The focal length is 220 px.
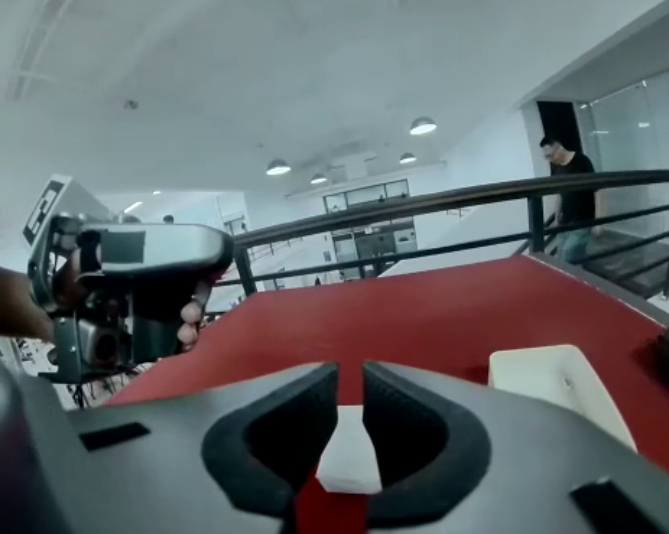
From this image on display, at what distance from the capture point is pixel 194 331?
0.466 feet

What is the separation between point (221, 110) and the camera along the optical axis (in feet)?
10.205

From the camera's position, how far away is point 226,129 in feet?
12.012

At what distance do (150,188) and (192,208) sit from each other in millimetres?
3010

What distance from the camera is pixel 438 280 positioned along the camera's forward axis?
2.168ft

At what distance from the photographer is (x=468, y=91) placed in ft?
9.763

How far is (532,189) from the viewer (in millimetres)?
668

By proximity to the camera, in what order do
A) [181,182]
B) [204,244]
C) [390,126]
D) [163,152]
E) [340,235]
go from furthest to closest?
[340,235], [390,126], [181,182], [163,152], [204,244]

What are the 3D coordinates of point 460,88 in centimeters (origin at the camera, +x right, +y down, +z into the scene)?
(252.8, -360.3, 320.3)

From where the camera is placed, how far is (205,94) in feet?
8.644

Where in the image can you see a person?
(577, 202)

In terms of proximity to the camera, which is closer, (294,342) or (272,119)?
(294,342)

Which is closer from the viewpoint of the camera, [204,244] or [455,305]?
[204,244]

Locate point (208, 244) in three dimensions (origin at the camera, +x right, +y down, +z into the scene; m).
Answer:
(-0.076, -0.013, 0.121)

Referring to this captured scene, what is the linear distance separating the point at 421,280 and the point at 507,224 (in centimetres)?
211.1

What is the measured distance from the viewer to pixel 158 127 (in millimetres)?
2854

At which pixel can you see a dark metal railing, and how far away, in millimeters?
[458,204], 766 millimeters

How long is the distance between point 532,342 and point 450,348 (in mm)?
154

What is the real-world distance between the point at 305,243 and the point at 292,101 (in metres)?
5.770
